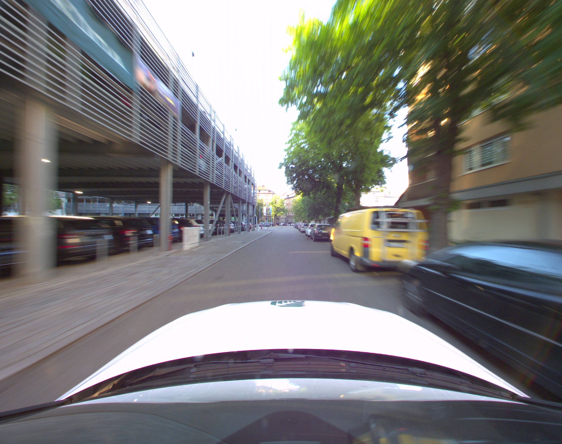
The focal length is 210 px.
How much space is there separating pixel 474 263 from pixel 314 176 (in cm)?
2213

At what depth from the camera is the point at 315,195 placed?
94.7 feet

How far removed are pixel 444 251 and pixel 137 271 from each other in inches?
306

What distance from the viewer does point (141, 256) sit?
28.6ft

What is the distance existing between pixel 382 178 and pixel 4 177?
3101 centimetres

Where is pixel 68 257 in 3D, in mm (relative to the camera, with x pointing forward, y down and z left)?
(6772, 1168, 6960)

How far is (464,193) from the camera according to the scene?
10382 mm

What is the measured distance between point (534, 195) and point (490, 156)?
288cm

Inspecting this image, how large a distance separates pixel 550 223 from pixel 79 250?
16.4 meters

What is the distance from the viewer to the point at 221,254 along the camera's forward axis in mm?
9933

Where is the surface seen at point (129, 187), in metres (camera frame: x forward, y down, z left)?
(20.85, -3.29, 15.45)

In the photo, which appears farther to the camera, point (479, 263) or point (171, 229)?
point (171, 229)

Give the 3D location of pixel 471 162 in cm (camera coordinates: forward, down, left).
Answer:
(1137, -312, -1006)

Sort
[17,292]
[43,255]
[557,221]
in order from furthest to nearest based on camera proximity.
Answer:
[557,221], [43,255], [17,292]

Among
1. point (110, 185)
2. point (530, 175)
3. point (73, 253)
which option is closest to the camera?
point (73, 253)

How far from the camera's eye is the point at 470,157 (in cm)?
1138

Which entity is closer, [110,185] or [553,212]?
[553,212]

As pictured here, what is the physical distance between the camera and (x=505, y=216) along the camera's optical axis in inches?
362

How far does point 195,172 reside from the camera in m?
12.9

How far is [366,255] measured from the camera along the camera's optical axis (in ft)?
19.0

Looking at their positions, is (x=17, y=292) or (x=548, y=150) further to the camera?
(x=548, y=150)

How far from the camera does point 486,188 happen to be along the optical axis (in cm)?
924

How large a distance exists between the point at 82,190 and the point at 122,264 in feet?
86.4
